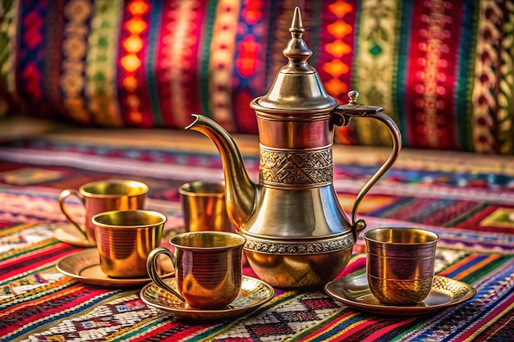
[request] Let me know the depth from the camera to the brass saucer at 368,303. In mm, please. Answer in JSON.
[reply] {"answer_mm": 1204}
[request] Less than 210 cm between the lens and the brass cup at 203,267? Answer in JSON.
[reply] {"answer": true}
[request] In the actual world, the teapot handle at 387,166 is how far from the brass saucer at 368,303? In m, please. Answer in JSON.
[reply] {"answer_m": 0.124}
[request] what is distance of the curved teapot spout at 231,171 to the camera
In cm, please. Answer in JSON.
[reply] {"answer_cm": 127.4}
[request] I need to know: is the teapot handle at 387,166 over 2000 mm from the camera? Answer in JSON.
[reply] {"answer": false}
